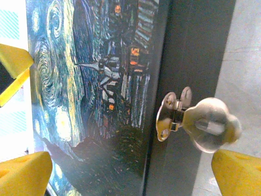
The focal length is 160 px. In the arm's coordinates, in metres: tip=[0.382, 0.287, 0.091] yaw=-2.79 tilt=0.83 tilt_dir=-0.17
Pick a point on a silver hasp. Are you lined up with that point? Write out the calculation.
Silver hasp: pixel (169, 114)
Going straight down, the gripper lands at: (131, 159)
Offset right in the image ≈ 0.024 m
Offset up in the image ≈ 0.028 m
Image right, in the arm's axes = (cos(yaw), sin(yaw)) = (cos(-2.79), sin(-2.79)) = (-0.939, -0.344)
Image up, in the arm's axes = (-sin(yaw), cos(yaw)) = (0.344, -0.939)
Move = offset right * image right + offset up * image up = 0.024 * (-0.939, -0.344) + 0.028 * (0.344, -0.939) = (-0.013, -0.035) m
Target = tip + move = (0.382, 0.287) + (-0.013, -0.035) = (0.369, 0.252) m
Distance to move = sqrt((-0.013)^2 + (-0.035)^2) = 0.037 m
Lined up (within 0.02 m)? 0.037 >= 0.02, so no
